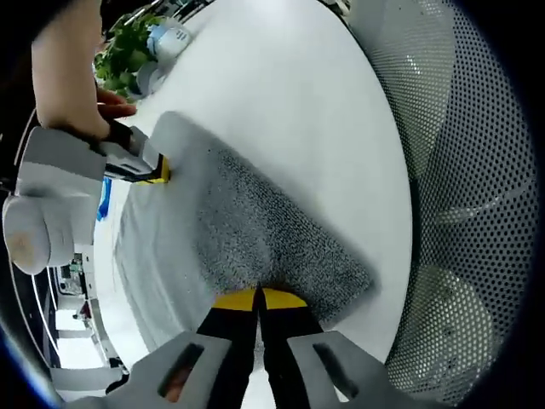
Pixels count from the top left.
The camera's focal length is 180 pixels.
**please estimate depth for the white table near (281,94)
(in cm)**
13.7

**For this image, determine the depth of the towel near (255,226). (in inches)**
4.8

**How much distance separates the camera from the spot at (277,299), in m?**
0.091

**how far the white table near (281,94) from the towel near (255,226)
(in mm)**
116

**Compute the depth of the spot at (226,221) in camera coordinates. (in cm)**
13.4

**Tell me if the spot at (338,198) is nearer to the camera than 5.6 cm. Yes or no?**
no

